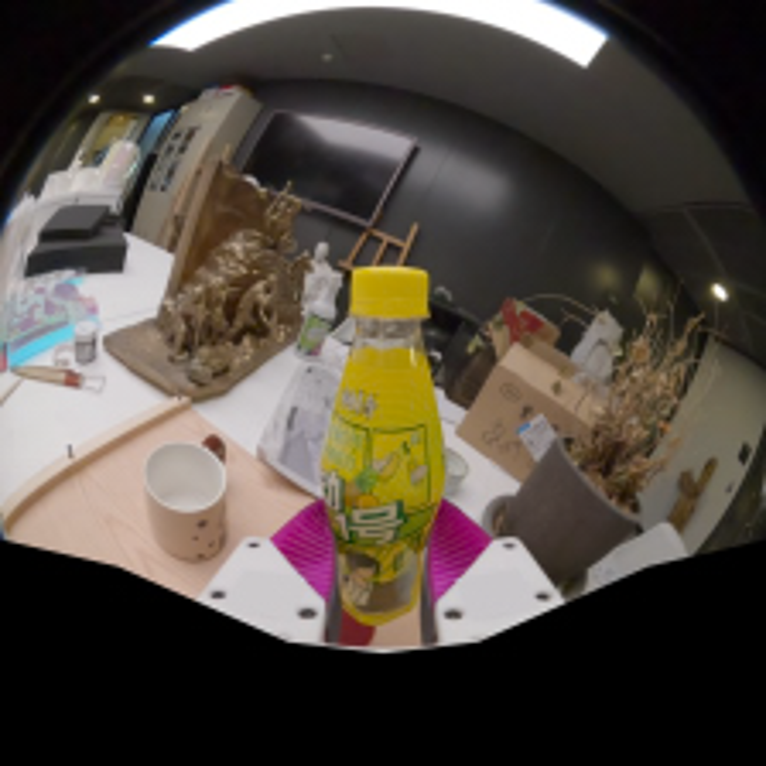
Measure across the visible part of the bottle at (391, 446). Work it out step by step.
Actual span ≈ 4.3 cm
Edge pixels: (326, 446), (439, 446)
Span in pixels = 439 - 326 = 113 px
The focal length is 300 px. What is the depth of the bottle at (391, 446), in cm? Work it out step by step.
Depth = focal length · actual span / span in pixels = 300 · 4.3 / 113 = 11.4 cm
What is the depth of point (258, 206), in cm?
59.8
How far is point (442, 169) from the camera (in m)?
1.963
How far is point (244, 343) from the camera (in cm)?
55.8
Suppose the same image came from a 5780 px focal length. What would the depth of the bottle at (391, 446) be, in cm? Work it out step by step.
Depth = focal length · actual span / span in pixels = 5780 · 4.3 / 113 = 219.9 cm
